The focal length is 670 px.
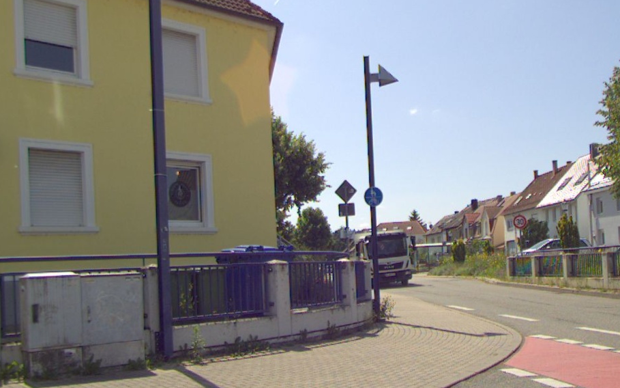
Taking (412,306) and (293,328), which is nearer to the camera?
(293,328)

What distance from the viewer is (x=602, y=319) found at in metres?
12.8

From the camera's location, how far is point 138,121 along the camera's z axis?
15.6 m

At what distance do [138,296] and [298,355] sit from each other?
92.0 inches

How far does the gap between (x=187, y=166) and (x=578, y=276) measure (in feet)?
44.0

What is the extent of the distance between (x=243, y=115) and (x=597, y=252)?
1236 cm

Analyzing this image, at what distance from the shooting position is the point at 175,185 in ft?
53.6

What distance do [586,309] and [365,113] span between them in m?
6.59

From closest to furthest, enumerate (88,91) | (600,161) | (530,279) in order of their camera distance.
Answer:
(88,91) < (600,161) < (530,279)

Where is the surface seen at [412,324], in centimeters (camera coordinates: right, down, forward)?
(192, 235, 1235)

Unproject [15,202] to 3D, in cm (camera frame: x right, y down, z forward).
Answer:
(-581, 19, 1365)

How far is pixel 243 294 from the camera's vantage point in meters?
10.9

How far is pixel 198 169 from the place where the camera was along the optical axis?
54.6 feet

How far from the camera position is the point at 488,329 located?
38.0ft

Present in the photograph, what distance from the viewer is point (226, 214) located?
55.4 ft

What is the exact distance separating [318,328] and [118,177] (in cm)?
631

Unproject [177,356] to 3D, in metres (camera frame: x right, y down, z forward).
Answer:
(-1.77, 2.09, 9.00)

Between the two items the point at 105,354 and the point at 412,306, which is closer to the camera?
the point at 105,354

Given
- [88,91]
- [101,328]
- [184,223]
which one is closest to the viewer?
[101,328]

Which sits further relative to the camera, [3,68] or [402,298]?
[402,298]

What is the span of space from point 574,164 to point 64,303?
73773 mm

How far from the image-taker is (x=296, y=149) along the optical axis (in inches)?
1905

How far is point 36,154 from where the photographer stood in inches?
559
